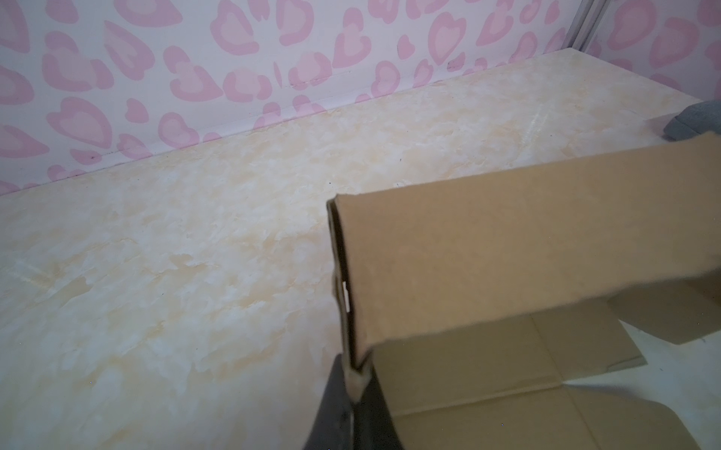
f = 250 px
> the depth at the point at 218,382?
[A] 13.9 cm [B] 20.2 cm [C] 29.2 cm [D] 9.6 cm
B
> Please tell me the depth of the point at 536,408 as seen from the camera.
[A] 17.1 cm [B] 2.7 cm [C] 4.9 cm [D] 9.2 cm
A
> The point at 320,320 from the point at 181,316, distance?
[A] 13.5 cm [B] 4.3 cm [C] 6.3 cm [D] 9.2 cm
A
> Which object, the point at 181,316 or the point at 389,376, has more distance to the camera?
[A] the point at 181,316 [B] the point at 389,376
A
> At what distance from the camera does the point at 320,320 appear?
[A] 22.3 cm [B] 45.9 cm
A
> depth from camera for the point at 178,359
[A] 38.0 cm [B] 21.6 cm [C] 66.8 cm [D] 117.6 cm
B
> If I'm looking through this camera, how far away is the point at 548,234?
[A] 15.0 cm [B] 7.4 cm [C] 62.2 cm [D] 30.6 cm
B
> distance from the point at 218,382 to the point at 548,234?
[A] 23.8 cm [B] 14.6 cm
A
